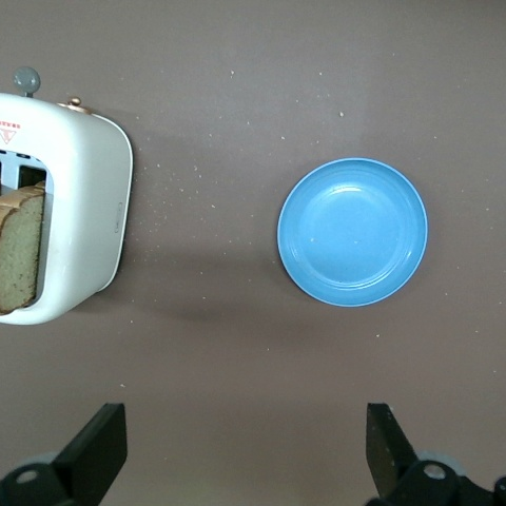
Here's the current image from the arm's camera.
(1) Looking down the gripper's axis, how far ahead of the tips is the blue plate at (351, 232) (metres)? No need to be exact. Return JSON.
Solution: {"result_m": 0.40}
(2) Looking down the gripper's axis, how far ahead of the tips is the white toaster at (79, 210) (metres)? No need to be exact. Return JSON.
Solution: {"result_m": 0.24}
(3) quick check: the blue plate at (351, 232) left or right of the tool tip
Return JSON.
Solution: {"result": "right"}
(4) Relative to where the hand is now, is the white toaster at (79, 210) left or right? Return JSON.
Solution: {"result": "left"}
